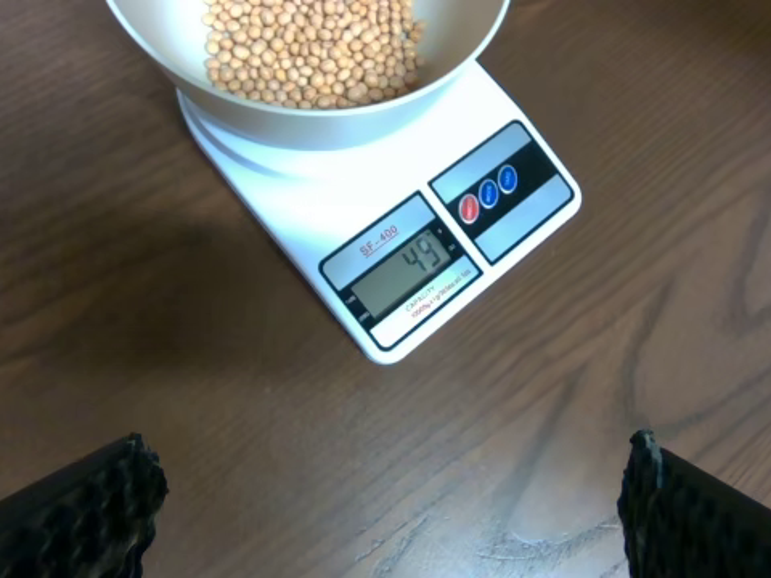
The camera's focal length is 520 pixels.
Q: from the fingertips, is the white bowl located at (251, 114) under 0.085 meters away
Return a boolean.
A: false
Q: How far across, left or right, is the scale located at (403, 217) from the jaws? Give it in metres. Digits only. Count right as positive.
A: +0.004
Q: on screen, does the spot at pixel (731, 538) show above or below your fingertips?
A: below
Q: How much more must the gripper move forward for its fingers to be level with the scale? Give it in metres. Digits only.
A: 0.188
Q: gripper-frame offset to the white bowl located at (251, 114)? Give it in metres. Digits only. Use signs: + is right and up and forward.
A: -0.053, +0.046, +0.130
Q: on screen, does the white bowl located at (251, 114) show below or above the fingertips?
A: above
